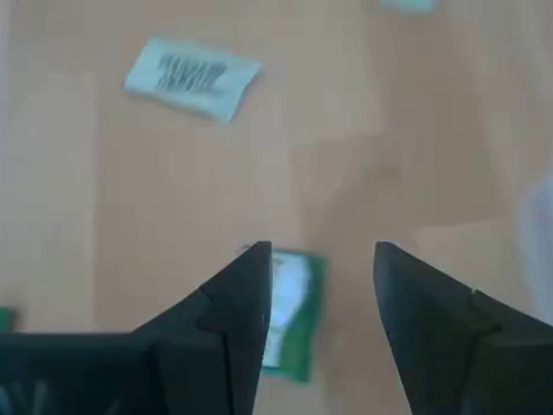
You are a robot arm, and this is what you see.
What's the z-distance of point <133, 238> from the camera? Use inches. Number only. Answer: 6.2
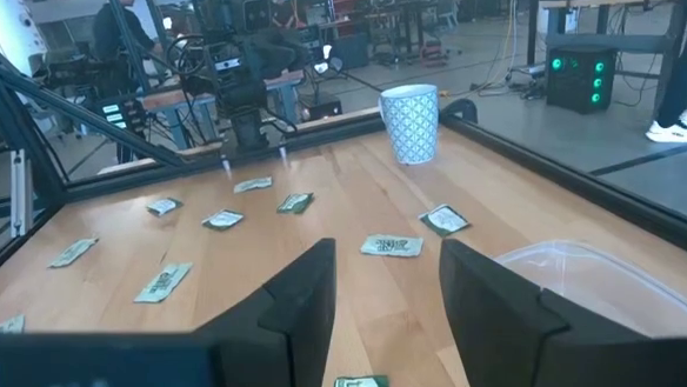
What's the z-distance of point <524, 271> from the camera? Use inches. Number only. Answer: 11.3
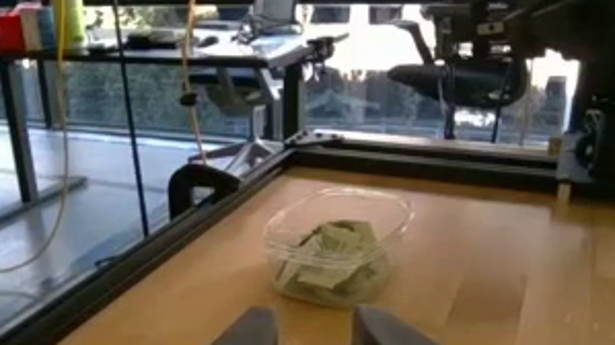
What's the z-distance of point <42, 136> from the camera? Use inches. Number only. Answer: 140.9
